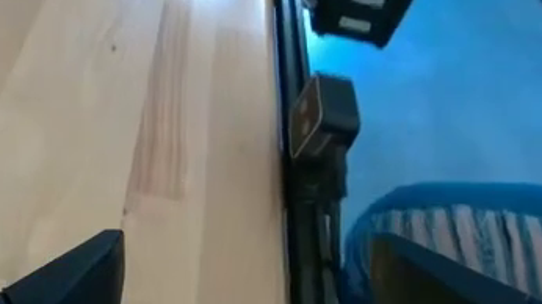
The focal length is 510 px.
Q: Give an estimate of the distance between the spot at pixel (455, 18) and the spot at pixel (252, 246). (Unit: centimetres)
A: ~232.8 centimetres
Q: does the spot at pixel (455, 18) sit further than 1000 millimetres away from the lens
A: Yes
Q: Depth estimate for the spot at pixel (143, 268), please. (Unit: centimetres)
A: ~26.6 centimetres
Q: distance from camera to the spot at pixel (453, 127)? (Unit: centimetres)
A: ~184.6 centimetres
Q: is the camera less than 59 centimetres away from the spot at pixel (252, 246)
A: Yes
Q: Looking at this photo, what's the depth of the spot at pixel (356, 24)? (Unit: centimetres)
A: ~76.5 centimetres
